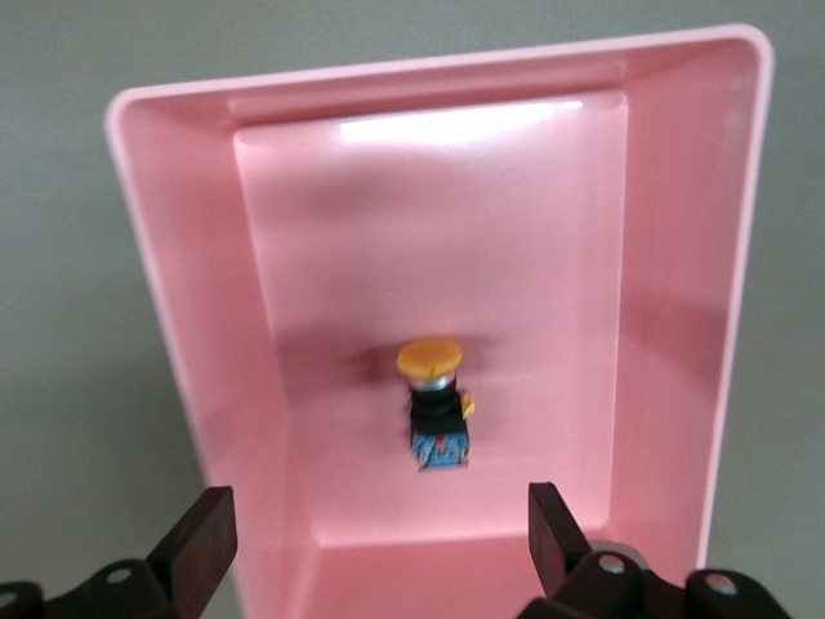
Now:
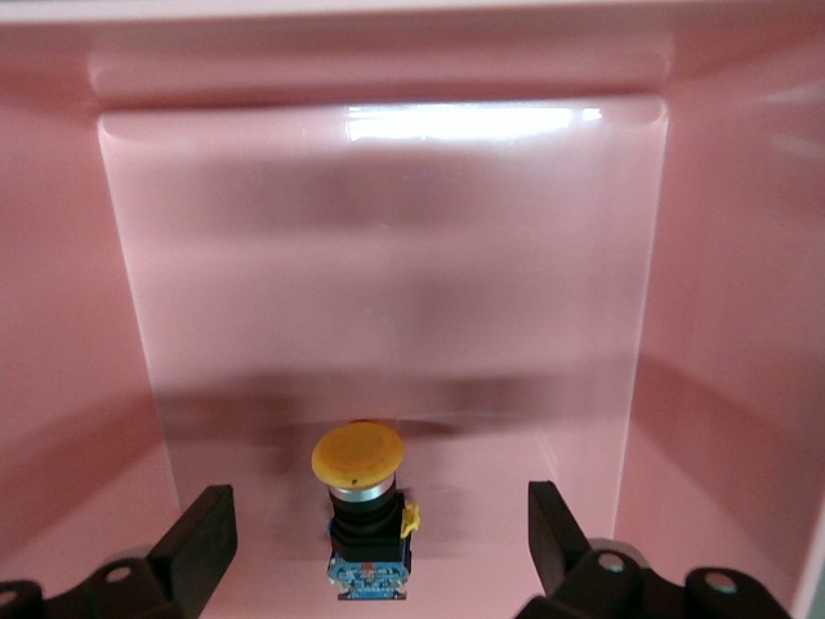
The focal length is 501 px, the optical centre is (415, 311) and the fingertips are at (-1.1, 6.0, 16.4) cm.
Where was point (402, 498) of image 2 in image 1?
[459, 393]
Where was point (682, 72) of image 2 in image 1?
[634, 74]
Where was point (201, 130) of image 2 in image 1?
[304, 136]
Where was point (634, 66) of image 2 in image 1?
[601, 72]
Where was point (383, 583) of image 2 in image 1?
[451, 454]
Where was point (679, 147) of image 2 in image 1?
[637, 123]
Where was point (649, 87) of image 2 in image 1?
[612, 83]
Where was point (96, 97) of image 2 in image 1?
[233, 116]
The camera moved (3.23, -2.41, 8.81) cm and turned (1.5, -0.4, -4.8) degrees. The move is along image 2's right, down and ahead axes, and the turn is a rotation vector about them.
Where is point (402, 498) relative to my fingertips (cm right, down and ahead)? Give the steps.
In image 1: (459, 393)
Lens distortion: small
With the camera's turn undone = (459, 393) rotated by (-1.5, 0.4, 4.8) degrees = (455, 410)
Parallax in y = 410 - 498 = -88 px
Pixels from centre = 410 - 311 = 99 px
Depth = (focal length * move down - pixels from centre * move ahead) / parallax = (501 * (-2.41) - 99 * 8.81) / (-88) = (-1207.41 - 872.19) / (-88) = -2079.6 / (-88) = 23.6 cm
Right of the camera = (x - centre x) * depth / focal length = (402 - 415) * 23.6 / 501 = -0.6 cm
Down from the camera = (y - centre y) * depth / focal length = (498 - 311) * 23.6 / 501 = 8.8 cm
Offset = (right, down, depth) - fingertips = (-0.6, 8.8, 23.6) - (-1.1, 6.0, 16.4) = (0.5, 2.8, 7.2) cm
Between the fingers? no
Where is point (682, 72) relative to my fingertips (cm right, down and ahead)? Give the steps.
In image 1: (634, 74)
Lens distortion: small
With the camera's turn undone = (634, 74) rotated by (-1.5, 0.4, 4.8) degrees = (654, 108)
Parallax in y = 108 - 72 = 36 px
Pixels from centre = 108 - 311 = -203 px
Depth = (focal length * move down - pixels from centre * move ahead) / parallax = (501 * (-2.41) - (-203) * 8.81) / 36 = (-1207.41 - (-1788.43)) / 36 = 581.02 / 36 = 16.1 cm
Right of the camera ~ 8.7 cm
Down from the camera ~ -7.8 cm
Offset = (right, down, depth) - fingertips = (8.7, -7.8, 16.1) - (-1.1, 6.0, 16.4) = (9.8, -13.8, -0.3) cm
Between the fingers? no
